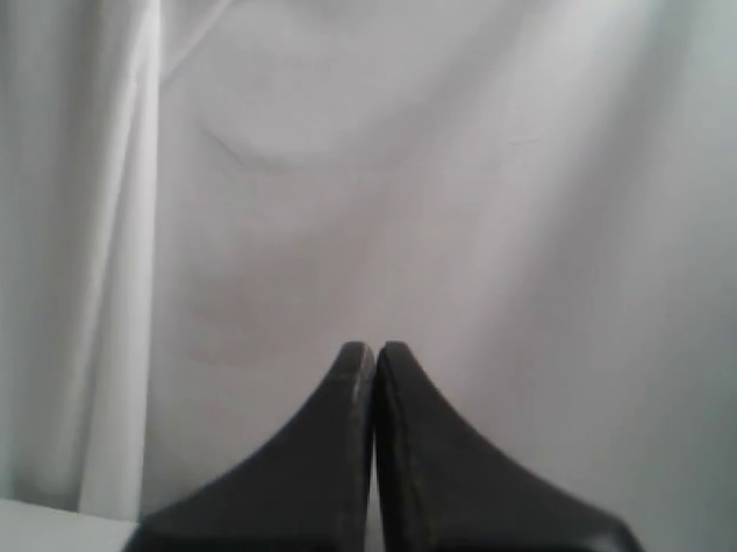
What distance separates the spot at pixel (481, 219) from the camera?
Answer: around 70.2 cm
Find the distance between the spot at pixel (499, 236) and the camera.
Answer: around 69.9 cm
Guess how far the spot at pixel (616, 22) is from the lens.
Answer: around 66.5 cm
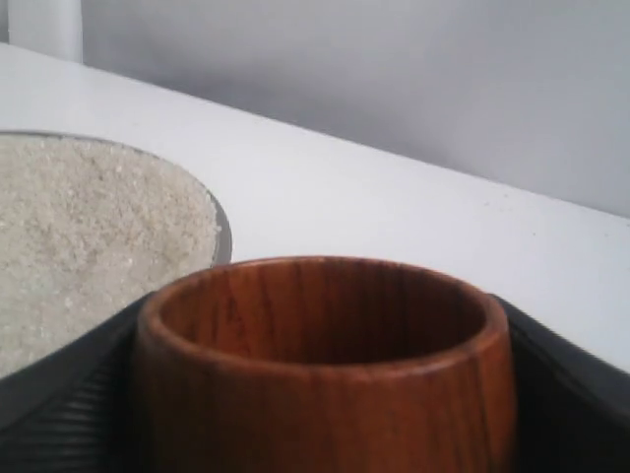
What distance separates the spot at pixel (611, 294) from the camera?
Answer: around 36.3 cm
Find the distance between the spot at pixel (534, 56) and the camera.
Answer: around 44.7 cm
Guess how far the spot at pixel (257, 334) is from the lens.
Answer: around 12.4 cm
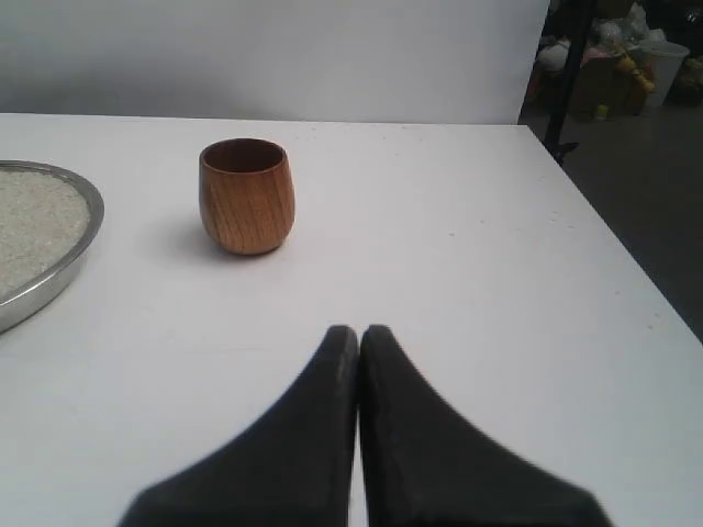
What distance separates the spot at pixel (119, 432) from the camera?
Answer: around 30.5 cm
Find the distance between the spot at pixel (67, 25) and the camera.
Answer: around 65.7 cm
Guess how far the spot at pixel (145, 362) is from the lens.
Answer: around 34.6 cm
